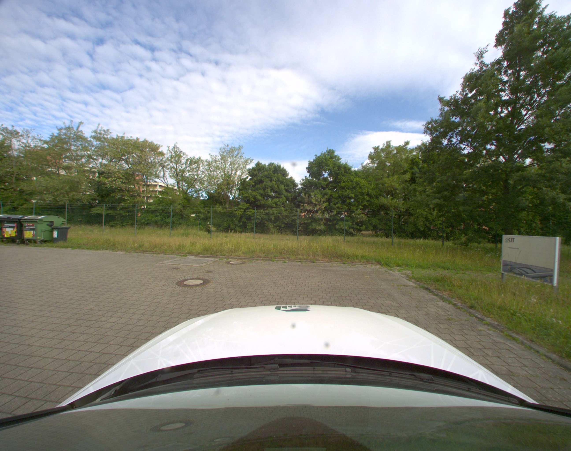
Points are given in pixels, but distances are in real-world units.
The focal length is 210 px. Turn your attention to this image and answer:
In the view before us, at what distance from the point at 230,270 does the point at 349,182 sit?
22368 mm

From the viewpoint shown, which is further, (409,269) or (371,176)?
(371,176)

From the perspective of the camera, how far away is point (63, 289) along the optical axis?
4542mm

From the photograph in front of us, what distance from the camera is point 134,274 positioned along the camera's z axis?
19.0ft

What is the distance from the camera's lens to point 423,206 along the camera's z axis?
11.3 m

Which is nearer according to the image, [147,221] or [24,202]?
[147,221]

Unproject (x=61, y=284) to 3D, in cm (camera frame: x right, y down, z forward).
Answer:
(-513, 133, 480)

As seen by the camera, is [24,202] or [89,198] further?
[24,202]

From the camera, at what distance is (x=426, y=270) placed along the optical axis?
284 inches

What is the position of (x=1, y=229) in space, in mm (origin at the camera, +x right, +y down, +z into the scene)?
(-14455, 260, 10718)

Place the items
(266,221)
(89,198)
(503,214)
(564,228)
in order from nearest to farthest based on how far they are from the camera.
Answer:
(503,214) → (564,228) → (266,221) → (89,198)

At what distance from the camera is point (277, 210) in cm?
2608

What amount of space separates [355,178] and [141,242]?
22257mm

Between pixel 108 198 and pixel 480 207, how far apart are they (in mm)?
38143

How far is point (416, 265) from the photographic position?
25.7ft

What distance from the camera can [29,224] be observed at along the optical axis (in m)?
10.3

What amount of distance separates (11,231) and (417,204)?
20885 mm

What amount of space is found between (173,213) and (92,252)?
71.8 ft

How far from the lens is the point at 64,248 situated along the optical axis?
379 inches

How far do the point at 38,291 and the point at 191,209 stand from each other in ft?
92.0

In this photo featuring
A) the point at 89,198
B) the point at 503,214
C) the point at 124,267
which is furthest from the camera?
the point at 89,198

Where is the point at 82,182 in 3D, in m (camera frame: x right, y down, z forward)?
(-25.53, -5.08, 26.30)

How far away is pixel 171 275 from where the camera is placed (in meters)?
5.73
